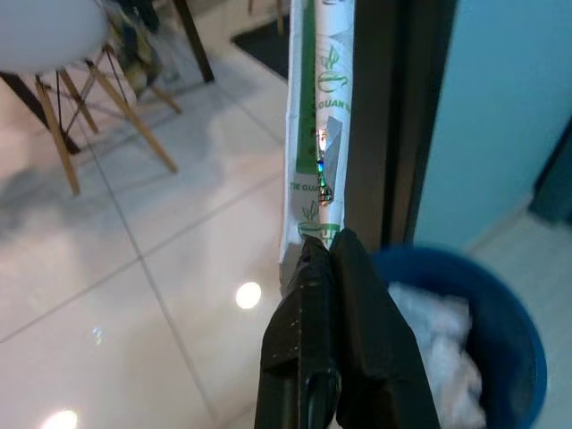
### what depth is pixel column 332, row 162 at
The camera is 4.6 in from pixel column 332, row 162.

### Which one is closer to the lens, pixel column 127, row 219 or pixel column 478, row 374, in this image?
That's pixel column 478, row 374.

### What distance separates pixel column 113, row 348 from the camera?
I'd estimate 33.8 in.

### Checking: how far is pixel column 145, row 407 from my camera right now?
Depth: 30.5 in.

